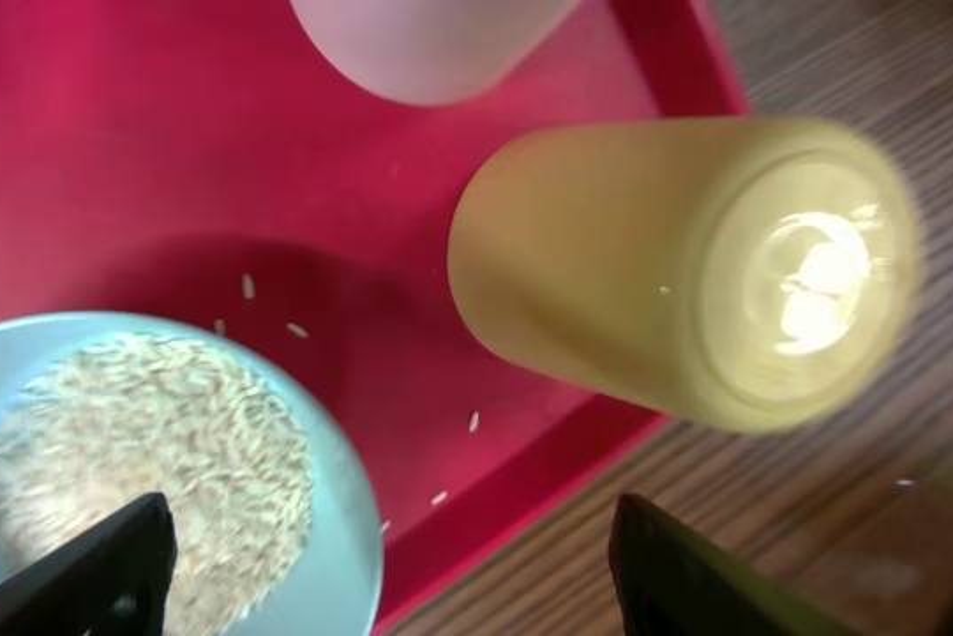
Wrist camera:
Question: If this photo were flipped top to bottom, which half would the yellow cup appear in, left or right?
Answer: right

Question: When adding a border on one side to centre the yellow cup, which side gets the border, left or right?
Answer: right

